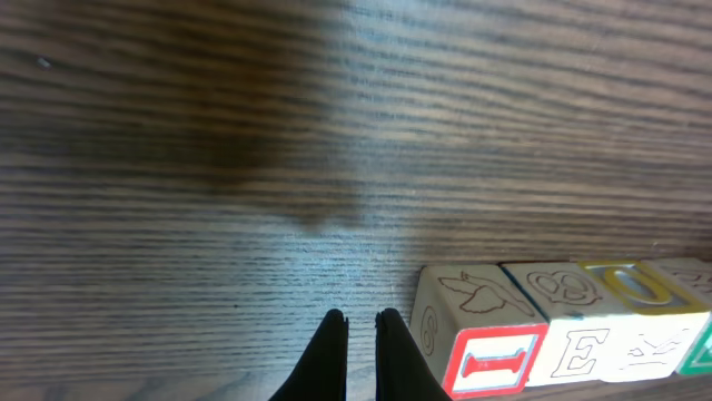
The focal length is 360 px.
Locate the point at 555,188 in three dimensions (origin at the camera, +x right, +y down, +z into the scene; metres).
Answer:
(0.067, -0.004, 0.121)

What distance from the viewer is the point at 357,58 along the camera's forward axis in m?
0.093

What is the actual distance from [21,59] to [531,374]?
161mm

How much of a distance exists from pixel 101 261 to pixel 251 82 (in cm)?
6.9

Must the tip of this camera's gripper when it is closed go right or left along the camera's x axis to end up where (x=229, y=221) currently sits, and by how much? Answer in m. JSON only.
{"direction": "left", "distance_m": 0.037}

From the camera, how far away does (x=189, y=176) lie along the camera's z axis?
0.324ft

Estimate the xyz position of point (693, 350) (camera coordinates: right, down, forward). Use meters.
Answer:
(0.115, 0.051, 0.123)

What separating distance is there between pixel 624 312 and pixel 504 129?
0.068m

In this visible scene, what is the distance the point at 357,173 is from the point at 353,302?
0.049 m

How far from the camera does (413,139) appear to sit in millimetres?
105

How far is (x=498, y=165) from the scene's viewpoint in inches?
4.47

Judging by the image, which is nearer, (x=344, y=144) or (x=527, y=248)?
(x=344, y=144)

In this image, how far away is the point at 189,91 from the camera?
90mm

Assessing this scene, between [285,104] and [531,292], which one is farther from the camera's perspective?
[531,292]

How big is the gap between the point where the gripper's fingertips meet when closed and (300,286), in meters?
0.032

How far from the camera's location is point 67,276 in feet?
0.347

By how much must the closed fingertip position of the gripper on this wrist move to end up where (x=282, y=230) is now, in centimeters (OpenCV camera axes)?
(-2.2, -2.5, 1.5)

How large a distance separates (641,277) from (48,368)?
0.208 m

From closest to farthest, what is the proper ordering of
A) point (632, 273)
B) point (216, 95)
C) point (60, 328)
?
point (216, 95) → point (60, 328) → point (632, 273)

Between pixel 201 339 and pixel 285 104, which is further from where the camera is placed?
pixel 201 339

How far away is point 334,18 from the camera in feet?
0.288

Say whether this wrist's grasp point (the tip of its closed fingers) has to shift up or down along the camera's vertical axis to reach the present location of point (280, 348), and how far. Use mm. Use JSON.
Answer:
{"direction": "down", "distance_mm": 20}

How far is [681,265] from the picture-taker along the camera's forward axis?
0.462 ft

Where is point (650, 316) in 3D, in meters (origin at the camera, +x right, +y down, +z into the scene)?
(0.091, 0.036, 0.111)

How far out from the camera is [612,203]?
0.128 m

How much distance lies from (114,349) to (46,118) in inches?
3.03

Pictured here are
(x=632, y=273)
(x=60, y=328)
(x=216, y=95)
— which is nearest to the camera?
(x=216, y=95)
